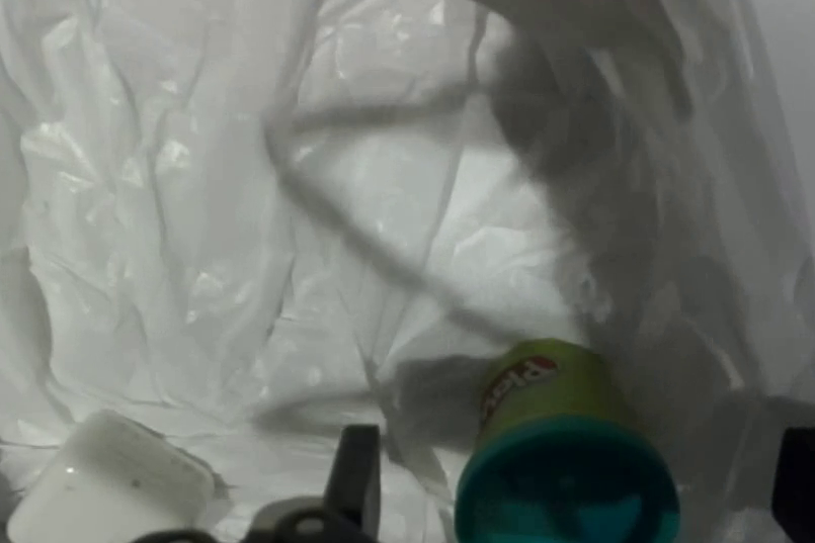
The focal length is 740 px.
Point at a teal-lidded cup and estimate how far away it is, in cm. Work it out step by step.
Pixel: (566, 477)
Edges: (472, 451), (680, 504)
Apparent size = sqrt((680 - 472)^2 + (504 - 451)^2) = 215 px
Real size: about 4.9 cm
Depth = focal length * real size / apparent size = 740 * 4.9 / 215 = 16.9 cm
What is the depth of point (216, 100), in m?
0.183
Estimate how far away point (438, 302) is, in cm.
20.7
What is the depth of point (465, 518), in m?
0.177
